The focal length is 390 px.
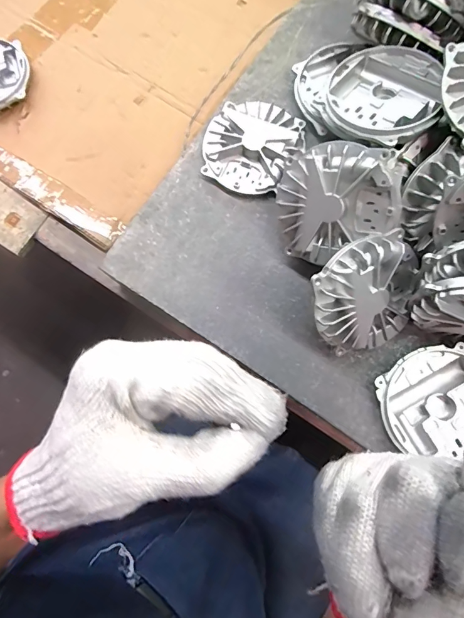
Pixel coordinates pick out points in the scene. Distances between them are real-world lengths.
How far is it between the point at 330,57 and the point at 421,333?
1.051ft

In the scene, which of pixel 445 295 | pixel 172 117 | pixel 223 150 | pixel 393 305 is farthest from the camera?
pixel 172 117

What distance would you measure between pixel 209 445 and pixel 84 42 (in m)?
0.63

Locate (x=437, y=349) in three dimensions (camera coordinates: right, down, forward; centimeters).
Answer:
(19.4, 3.8, 37.2)

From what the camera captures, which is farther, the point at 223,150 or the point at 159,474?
the point at 223,150

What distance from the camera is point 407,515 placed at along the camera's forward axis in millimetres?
170

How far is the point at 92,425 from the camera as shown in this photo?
20.0cm

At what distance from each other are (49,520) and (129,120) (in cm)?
49.2

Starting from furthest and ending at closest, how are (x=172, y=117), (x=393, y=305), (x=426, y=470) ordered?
(x=172, y=117) → (x=393, y=305) → (x=426, y=470)

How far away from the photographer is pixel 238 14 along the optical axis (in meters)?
0.56

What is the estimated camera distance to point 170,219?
0.43m

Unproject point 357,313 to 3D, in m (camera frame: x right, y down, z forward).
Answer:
(0.111, 0.004, 0.349)

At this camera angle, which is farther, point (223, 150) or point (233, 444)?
point (223, 150)

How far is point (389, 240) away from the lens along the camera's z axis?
13.28 inches

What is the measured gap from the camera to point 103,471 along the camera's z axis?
196mm

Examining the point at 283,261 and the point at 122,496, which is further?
the point at 283,261

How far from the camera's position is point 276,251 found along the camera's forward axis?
0.42 meters

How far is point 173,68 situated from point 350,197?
1.175ft

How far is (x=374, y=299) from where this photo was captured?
347 millimetres

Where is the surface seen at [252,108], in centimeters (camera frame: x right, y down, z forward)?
(2.2, -22.0, 43.3)

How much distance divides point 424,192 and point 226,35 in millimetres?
383

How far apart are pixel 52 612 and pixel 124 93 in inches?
22.79

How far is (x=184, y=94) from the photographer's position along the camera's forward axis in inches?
21.33
